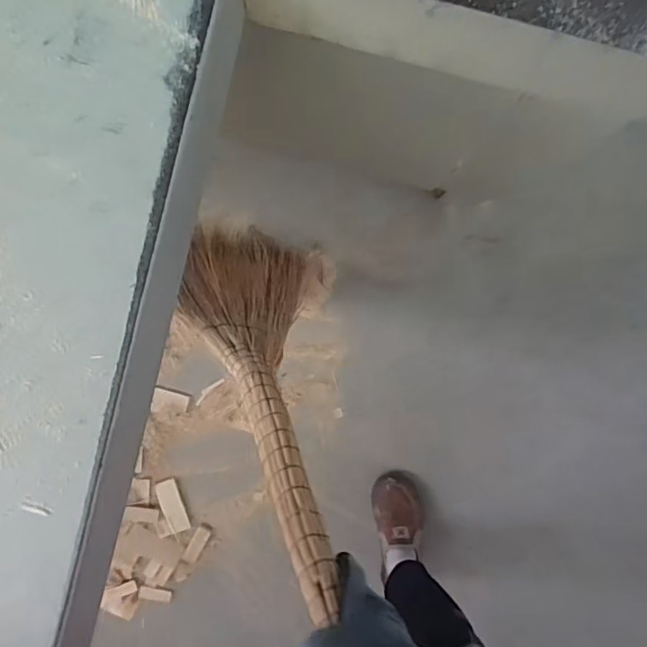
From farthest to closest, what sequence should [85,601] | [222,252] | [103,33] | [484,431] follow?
1. [484,431]
2. [222,252]
3. [85,601]
4. [103,33]

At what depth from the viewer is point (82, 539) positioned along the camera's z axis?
299 millimetres

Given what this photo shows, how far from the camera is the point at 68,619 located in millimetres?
301

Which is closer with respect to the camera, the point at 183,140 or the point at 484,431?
the point at 183,140

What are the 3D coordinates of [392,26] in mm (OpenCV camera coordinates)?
(41, -177, 331)

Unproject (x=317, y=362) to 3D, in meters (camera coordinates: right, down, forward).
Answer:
(-0.013, 0.076, 1.084)

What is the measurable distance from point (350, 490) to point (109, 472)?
0.819 meters

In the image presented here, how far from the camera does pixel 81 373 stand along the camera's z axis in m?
0.296

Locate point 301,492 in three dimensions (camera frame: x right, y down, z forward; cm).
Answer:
(-2.3, 17.8, 58.1)

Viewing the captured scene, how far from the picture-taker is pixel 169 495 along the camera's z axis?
1.055 meters

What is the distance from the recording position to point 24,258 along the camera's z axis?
0.293m

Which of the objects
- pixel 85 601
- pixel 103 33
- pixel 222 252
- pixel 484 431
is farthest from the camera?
pixel 484 431

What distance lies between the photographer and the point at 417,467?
1145mm

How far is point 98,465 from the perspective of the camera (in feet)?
0.980

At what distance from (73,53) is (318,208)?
0.773 meters

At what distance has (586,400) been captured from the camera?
3.678 feet

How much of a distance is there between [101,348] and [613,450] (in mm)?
1111

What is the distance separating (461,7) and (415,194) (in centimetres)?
77.3

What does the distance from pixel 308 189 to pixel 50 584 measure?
85.0 cm

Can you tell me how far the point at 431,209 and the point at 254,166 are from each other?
346 millimetres

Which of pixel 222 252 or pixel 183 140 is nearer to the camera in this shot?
pixel 183 140

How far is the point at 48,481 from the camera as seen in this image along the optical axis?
295 millimetres

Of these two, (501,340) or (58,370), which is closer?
(58,370)
